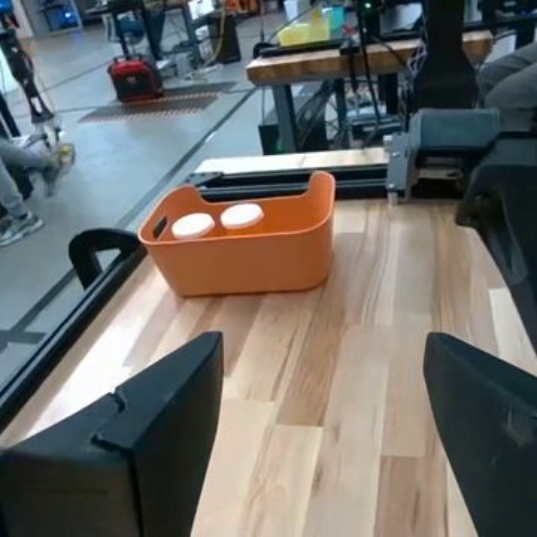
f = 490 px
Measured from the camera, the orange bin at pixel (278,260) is 18.6 inches away.
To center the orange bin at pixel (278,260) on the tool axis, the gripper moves 0.9 inches to the left and 3.7 inches down.
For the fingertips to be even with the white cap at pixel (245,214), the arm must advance 16.8 inches.
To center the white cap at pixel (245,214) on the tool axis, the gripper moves 2.4 inches to the left and 2.6 inches down.
